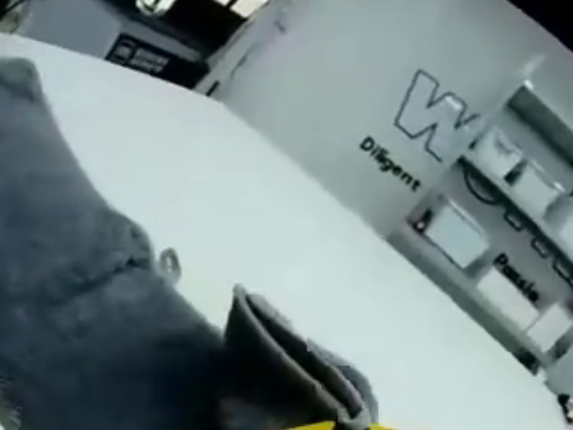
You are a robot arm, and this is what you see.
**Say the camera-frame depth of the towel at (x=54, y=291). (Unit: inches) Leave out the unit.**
7.7

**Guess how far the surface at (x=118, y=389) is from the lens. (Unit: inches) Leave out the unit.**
6.7

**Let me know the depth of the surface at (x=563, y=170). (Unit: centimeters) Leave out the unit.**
217.4

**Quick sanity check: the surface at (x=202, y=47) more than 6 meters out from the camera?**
No

